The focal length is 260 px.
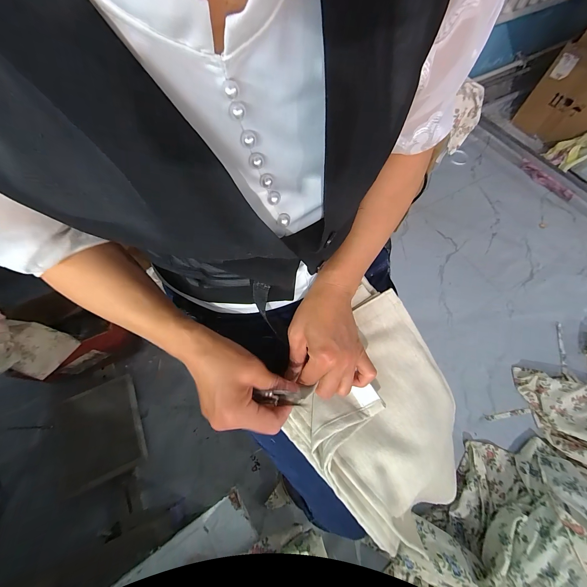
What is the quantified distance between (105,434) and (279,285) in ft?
2.656

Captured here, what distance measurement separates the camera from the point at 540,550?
1.834 feet

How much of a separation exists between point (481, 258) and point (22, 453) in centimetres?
167.3

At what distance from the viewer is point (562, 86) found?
3.541 feet

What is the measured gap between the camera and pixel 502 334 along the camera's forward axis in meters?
0.887

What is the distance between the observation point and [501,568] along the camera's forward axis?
555 millimetres

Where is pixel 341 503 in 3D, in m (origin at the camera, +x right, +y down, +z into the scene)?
(0.056, 0.244, 0.303)

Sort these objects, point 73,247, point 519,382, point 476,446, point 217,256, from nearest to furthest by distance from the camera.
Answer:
point 217,256 < point 73,247 < point 476,446 < point 519,382

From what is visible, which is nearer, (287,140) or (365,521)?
(287,140)

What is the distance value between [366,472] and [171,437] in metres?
0.670

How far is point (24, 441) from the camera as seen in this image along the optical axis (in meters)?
0.773

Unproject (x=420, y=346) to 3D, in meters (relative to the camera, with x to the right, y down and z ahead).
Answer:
(0.177, 0.074, 0.364)

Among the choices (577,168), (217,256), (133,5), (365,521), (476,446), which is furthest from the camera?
(577,168)

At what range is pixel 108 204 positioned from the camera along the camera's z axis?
6.45 inches

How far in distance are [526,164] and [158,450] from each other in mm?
1807

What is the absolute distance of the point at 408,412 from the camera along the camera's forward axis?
35.0cm

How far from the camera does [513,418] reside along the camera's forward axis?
0.777 m

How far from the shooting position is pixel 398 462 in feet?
1.090

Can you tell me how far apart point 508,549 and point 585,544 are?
157mm

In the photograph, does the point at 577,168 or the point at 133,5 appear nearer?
the point at 133,5

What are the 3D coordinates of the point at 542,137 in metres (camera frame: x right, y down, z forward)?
(1.120, -0.700, 1.170)

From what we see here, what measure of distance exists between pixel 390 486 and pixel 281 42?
439mm
